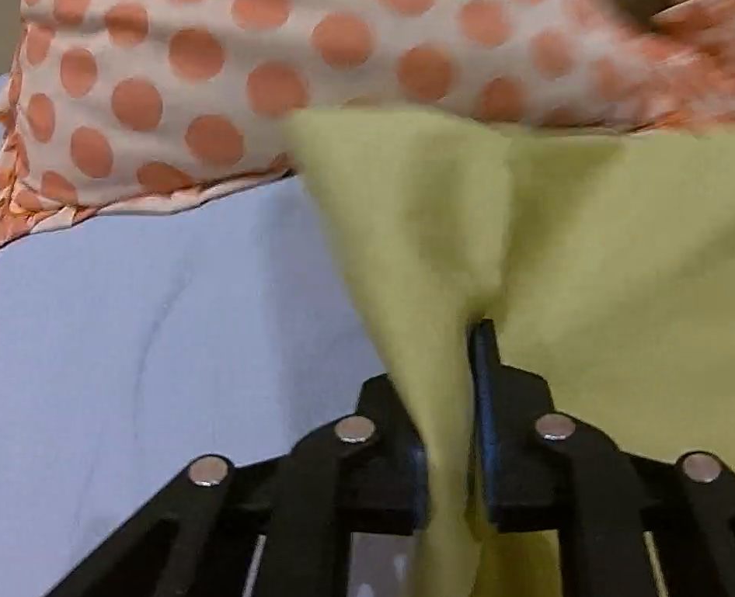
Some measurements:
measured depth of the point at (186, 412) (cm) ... 18.0
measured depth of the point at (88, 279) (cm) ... 21.4
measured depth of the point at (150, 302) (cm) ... 20.6
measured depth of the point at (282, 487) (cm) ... 7.3
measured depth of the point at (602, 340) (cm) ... 15.5
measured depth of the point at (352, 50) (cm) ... 20.4
